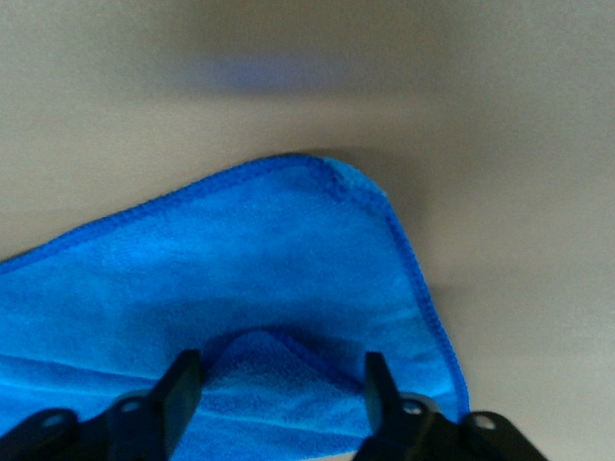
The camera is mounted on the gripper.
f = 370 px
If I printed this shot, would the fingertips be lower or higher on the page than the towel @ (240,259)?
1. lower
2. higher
1
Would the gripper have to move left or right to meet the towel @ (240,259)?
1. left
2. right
1
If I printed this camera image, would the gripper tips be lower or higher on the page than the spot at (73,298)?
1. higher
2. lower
2
